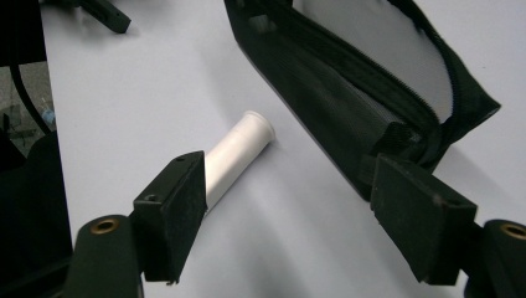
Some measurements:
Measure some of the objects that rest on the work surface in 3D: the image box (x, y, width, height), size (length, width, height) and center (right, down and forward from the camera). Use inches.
black plastic part: [371, 155, 105, 131]; [1.9, 0.5, 3.1]; [2.2, 1.3, 4.5] in

